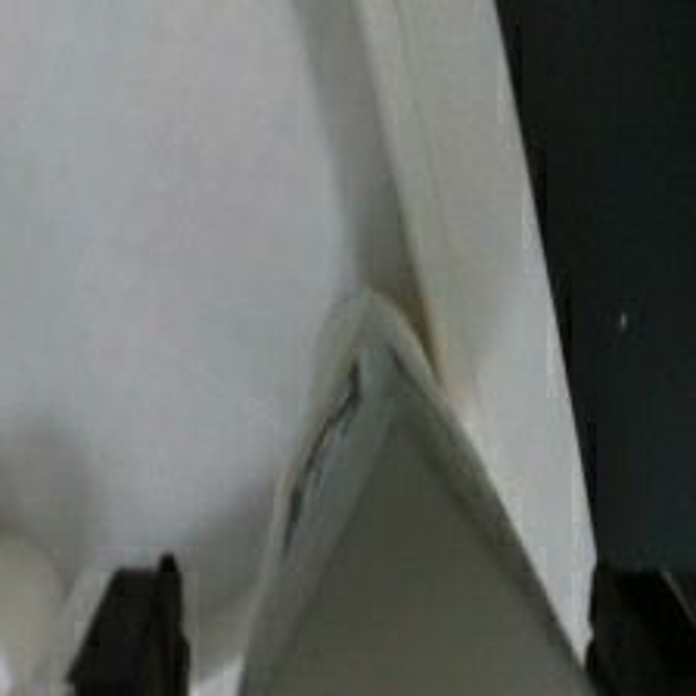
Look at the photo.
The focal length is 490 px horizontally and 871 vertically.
Q1. From where this photo was taken, how far away is the point at column 433, row 632?
A: 5.4 centimeters
B: 2.6 centimeters
C: 1.8 centimeters
D: 3.8 centimeters
A1. A

Q2. Depth reading at the point at column 197, row 231?
A: 27.2 centimeters
B: 7.0 centimeters
C: 3.6 centimeters
D: 13.8 centimeters
A2. D

Q3. At what distance from the camera does the point at column 57, row 321 appear?
A: 14.0 centimeters
B: 30.3 centimeters
A3. A

